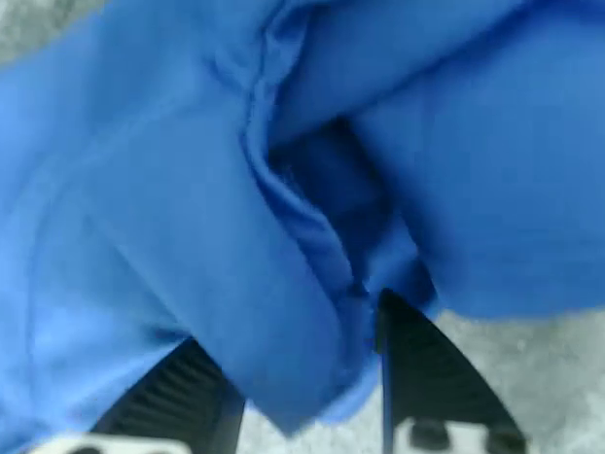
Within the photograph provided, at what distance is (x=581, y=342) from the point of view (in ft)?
0.544

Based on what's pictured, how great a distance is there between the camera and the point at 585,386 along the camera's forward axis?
176mm

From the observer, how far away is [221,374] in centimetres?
10.0

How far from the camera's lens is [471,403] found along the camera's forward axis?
8.5cm

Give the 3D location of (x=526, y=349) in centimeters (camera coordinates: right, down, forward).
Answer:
(8.4, 4.6, 16.5)

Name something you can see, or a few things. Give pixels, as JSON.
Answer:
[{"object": "blue shirt", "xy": [184, 191]}]

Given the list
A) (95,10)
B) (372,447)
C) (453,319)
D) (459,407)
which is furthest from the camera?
(372,447)

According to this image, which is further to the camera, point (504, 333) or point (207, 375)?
point (504, 333)

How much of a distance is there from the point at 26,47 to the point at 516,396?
203 millimetres

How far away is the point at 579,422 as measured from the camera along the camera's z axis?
18.6 cm

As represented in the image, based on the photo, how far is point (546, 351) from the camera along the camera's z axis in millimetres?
166

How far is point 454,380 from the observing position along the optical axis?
92 millimetres

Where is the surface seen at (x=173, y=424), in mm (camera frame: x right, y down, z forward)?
(-24, 37, 83)

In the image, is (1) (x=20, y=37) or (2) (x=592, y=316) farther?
(2) (x=592, y=316)

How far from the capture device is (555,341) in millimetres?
165

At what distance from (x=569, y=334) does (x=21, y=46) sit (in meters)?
0.197

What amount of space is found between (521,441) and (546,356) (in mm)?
108
